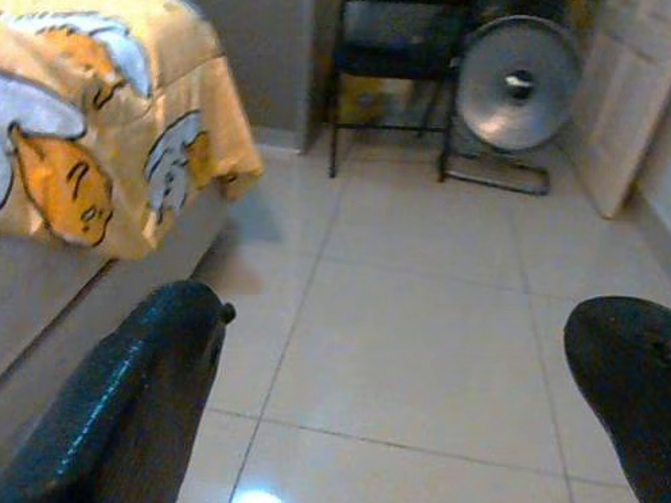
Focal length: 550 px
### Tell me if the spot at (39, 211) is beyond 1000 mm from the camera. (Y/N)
N.

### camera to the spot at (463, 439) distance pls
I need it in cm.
95.9 cm.

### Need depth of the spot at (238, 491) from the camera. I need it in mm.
858 mm.

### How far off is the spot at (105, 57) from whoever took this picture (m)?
0.783 m.

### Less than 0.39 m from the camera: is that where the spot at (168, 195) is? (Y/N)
N.

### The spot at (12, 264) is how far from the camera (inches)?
24.5 in.

